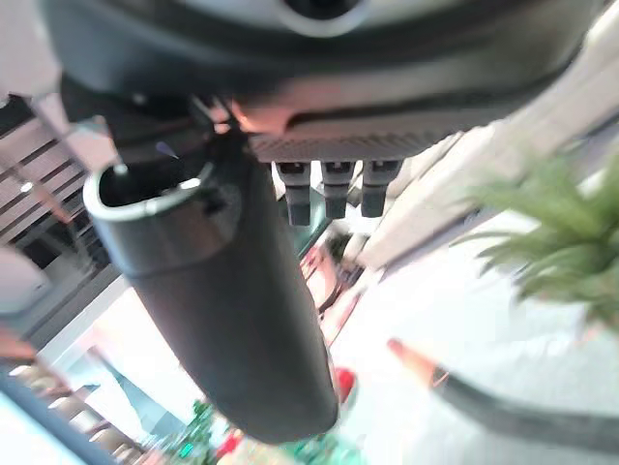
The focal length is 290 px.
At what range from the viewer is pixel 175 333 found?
0.072 meters

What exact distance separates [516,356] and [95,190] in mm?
407

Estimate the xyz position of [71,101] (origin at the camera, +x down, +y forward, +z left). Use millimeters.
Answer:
(-23, 49, 40)

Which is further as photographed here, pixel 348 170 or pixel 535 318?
pixel 535 318

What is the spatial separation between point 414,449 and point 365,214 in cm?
37.9

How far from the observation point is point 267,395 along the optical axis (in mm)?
89

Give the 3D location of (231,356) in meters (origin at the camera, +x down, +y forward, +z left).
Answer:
(0.031, 0.077, 0.020)

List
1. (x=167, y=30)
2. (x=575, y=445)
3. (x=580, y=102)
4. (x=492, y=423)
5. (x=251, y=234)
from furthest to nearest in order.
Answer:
(x=580, y=102) → (x=492, y=423) → (x=575, y=445) → (x=251, y=234) → (x=167, y=30)

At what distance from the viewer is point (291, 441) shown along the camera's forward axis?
4.15 inches

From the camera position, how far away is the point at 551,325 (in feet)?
0.996

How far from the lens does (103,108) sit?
0.166ft

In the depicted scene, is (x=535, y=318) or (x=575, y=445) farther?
(x=535, y=318)

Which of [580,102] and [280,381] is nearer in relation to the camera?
[280,381]

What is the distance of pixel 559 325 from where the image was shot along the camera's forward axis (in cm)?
29.6

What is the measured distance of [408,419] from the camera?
430 mm

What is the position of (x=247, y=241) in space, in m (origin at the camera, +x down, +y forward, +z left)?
(0.001, 0.064, 0.013)

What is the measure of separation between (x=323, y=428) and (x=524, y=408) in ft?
0.914

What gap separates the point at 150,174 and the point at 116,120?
12mm

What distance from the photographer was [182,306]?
6.7 centimetres

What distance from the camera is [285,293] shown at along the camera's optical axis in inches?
2.98

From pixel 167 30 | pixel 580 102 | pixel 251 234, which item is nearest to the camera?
pixel 167 30

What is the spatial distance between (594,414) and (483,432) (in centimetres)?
11.4
